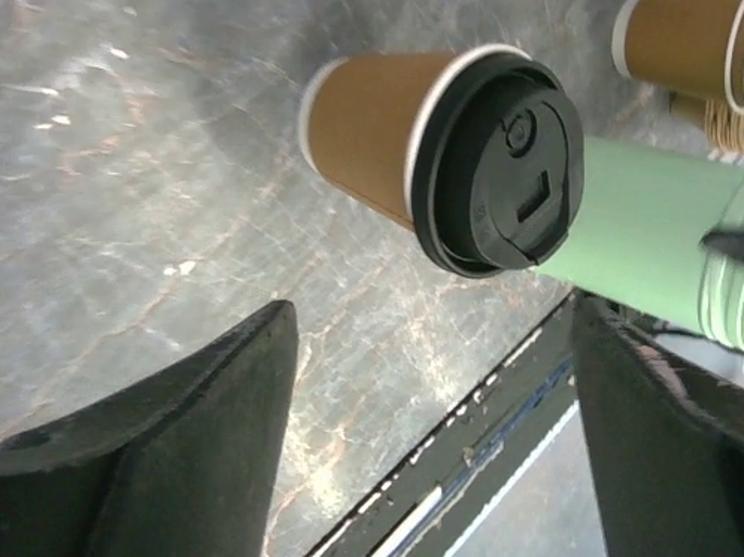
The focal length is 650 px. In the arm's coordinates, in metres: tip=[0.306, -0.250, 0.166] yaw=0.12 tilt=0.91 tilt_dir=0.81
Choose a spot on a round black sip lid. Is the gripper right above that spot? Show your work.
Round black sip lid: at (497, 173)
Going straight down, the gripper lands at: (152, 178)
Offset right in the image ≈ 0.079 m
Offset up in the image ≈ 0.008 m
Image right, in the arm's axes = (cos(yaw), sin(yaw)) = (cos(0.12), sin(0.12)) = (0.993, 0.120)
Image up, in the arm's axes = (-sin(yaw), cos(yaw)) = (-0.120, 0.993)
Move = offset right · image right + offset up · image up = 0.079 · (0.993, 0.120) + 0.008 · (-0.120, 0.993) = (0.077, 0.017) m
Goal = tip + move = (0.306, -0.250) + (0.077, 0.017) = (0.383, -0.233) m
Length of the move = √(0.077² + 0.017²) = 0.079 m
Lined up (within 0.02 m)? 0.079 ≥ 0.02, so no
